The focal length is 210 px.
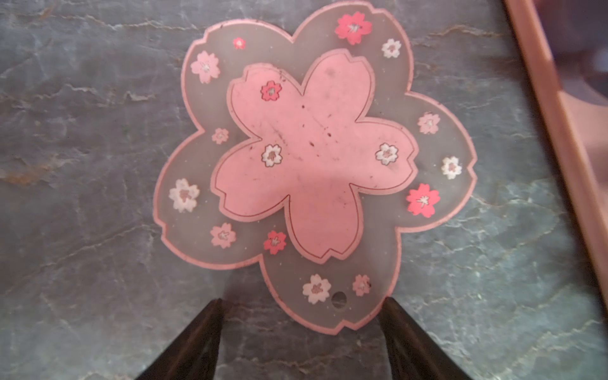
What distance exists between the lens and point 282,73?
11.2 cm

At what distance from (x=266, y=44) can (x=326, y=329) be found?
0.445ft

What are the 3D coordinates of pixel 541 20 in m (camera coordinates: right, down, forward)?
(0.117, -0.076, 0.104)

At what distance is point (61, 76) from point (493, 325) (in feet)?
0.81

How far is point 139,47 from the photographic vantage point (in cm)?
11.8

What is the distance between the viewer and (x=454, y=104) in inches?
4.37

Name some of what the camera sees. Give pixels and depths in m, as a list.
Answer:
- counter [82,165]: 0.109 m

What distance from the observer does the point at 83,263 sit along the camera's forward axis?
10.3 cm

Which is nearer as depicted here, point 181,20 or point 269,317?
point 269,317

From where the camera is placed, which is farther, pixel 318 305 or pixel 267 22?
pixel 267 22

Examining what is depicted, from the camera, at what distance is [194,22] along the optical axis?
119mm

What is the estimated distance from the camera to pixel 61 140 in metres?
0.11

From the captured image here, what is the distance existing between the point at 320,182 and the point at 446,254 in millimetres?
67

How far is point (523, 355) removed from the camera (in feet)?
0.31

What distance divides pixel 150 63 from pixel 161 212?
0.252 feet

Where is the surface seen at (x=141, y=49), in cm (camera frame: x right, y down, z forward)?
(-8.8, -7.1, 11.7)

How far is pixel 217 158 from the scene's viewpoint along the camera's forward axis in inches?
4.19
